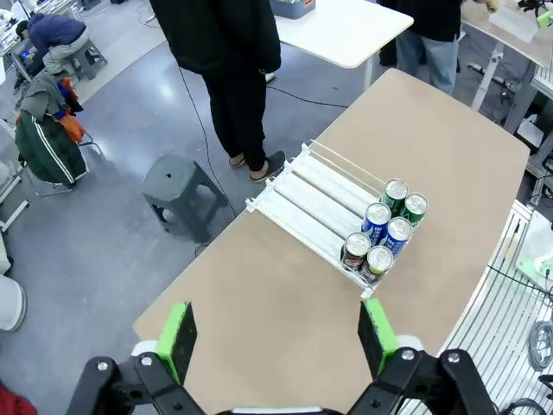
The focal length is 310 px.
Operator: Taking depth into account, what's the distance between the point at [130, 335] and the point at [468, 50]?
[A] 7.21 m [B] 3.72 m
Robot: B
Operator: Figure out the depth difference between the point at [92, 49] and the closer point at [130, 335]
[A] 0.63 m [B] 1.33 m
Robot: B
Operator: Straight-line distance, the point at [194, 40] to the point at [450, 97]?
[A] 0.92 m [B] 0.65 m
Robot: A
